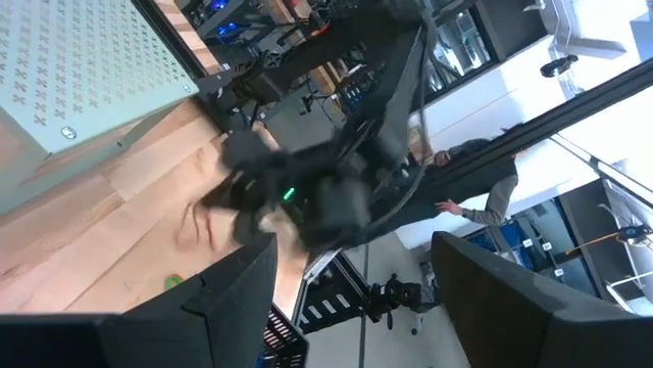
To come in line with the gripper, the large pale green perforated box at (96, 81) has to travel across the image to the right.
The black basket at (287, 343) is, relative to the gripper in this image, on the left.
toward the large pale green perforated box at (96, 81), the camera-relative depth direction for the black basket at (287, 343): closer
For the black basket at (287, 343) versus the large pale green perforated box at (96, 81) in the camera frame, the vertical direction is down.
